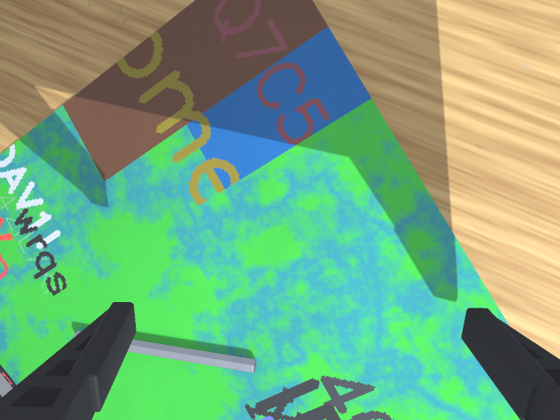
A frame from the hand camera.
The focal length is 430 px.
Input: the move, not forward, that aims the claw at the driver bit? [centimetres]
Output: Left by 4 cm and down by 3 cm
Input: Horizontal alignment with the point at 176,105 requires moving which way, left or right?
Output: Left
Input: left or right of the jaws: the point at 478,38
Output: Right
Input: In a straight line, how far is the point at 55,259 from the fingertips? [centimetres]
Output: Roughly 11 cm
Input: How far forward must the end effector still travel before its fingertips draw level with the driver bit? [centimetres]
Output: Roughly 2 cm
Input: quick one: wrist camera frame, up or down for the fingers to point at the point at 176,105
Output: Up
